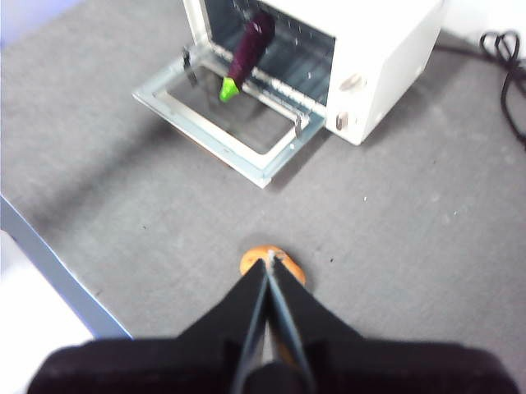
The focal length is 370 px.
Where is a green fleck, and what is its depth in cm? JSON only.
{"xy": [228, 90], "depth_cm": 55.9}
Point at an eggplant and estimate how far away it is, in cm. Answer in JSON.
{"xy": [260, 30], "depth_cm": 57.9}
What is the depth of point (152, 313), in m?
0.50
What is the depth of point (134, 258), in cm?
53.8
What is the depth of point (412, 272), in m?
0.52
